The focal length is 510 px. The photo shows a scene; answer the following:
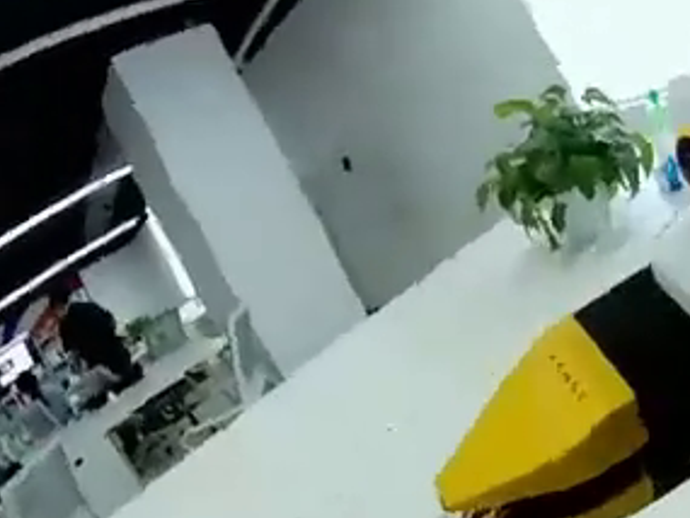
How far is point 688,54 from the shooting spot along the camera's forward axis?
1826 mm

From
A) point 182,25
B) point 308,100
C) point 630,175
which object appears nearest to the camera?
point 630,175

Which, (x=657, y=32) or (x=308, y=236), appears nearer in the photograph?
(x=657, y=32)

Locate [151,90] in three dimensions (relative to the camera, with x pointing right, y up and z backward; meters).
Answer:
(-1.229, 1.073, -2.941)

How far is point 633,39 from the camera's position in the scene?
2007 mm

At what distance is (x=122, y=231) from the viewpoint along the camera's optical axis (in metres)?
5.580

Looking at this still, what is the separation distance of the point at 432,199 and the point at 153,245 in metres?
3.694

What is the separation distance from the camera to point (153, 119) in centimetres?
292.5

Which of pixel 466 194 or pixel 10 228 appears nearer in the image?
pixel 466 194

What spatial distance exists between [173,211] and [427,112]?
5.559 feet

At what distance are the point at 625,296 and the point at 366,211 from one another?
3.751 metres

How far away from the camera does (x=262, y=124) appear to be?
327.9cm

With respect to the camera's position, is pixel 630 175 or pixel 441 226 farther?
pixel 441 226

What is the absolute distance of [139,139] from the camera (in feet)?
10.099

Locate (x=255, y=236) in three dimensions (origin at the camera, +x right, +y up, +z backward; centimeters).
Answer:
(-55.4, 14.9, -314.1)

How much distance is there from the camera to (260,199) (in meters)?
3.197

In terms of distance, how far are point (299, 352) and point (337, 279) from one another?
55.3cm

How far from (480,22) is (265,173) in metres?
1.585

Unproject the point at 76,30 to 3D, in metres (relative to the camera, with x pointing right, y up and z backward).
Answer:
(-1.540, 1.322, -2.396)

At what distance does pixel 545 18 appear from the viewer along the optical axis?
2.289 meters

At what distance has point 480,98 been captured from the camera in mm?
2758

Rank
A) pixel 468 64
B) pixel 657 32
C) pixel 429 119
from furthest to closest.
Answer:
pixel 429 119
pixel 468 64
pixel 657 32

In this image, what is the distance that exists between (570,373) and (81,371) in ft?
14.889
